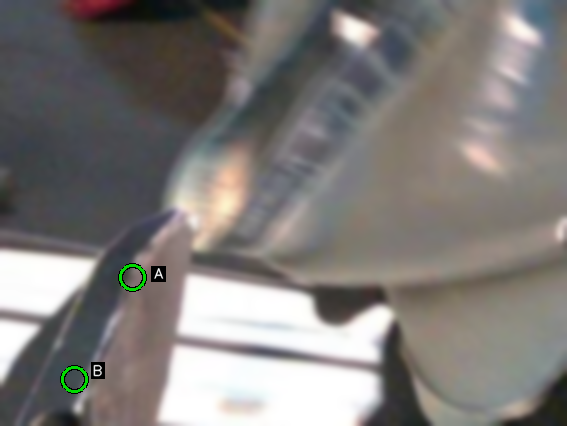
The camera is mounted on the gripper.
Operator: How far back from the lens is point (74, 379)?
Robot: Looks like 7 cm.
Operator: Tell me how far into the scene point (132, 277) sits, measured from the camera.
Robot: Looks like 9 cm.
